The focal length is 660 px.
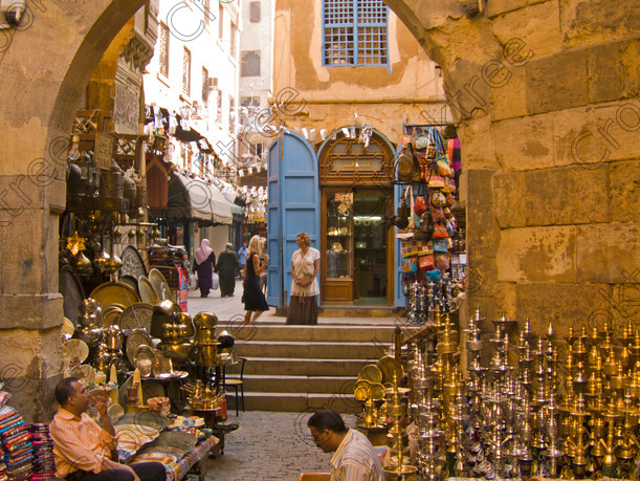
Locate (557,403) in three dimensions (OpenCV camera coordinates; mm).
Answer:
(1404, 965, 3991)

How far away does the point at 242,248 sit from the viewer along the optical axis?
2638 cm

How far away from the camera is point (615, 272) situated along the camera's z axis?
3910 mm

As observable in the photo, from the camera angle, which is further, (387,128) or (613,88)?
(387,128)

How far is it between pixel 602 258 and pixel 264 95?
30.5 m

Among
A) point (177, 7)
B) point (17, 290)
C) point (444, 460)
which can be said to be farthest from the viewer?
point (177, 7)

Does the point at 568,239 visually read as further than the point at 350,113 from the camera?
No

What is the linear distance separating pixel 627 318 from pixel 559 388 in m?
0.60

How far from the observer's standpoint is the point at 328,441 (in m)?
3.56

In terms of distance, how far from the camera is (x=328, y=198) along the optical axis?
11850 millimetres

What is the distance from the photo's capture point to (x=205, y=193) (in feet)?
48.4

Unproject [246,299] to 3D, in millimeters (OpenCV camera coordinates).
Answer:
(-1045, 832, 9405)

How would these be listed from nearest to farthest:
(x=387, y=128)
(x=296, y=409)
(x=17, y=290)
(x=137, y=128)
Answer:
(x=17, y=290), (x=296, y=409), (x=137, y=128), (x=387, y=128)

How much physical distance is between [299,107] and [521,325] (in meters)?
8.16

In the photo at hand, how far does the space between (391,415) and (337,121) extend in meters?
8.63

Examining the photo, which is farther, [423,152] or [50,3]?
[423,152]

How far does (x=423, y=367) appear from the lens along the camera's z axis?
384 cm

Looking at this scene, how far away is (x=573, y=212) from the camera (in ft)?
13.3

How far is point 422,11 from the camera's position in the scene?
4.41 m

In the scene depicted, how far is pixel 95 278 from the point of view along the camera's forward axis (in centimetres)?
729

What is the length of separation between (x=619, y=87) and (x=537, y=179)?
2.29 ft

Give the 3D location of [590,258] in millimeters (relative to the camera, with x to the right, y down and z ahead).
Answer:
(1602, 105, 3994)

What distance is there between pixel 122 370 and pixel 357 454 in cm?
328
